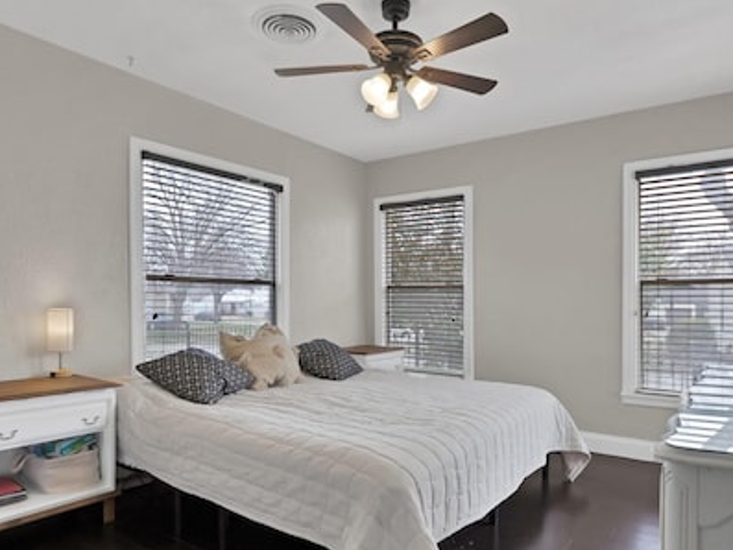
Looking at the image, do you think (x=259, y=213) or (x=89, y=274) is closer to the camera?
(x=89, y=274)

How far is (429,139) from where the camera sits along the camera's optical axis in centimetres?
471

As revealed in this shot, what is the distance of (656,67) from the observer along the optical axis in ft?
10.7

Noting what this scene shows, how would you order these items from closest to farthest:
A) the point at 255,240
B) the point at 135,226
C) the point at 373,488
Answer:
1. the point at 373,488
2. the point at 135,226
3. the point at 255,240

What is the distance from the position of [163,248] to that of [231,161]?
0.90 m

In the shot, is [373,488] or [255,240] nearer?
[373,488]

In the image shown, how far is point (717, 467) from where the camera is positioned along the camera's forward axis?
36.4 inches

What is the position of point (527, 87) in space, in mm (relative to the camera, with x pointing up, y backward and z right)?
(1246, -3557, 1087)

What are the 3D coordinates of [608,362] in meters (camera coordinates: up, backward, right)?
(-0.69, -3.94, 1.89)

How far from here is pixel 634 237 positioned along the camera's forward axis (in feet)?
12.8

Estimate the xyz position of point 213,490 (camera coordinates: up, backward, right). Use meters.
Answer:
(-1.00, -2.34, -0.71)

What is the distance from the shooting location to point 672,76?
3375 millimetres

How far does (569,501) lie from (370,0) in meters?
2.94

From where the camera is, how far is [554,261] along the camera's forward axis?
4244 millimetres

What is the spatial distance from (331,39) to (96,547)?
9.45ft

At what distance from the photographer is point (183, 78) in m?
3.54

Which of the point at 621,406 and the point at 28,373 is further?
the point at 621,406

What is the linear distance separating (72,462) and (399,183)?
3659mm

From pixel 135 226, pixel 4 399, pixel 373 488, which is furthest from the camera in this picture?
pixel 135 226

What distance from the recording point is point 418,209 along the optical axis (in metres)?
5.11

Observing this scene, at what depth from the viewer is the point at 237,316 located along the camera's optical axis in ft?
13.5

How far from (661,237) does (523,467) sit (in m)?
2.23

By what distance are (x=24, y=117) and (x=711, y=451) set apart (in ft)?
11.5
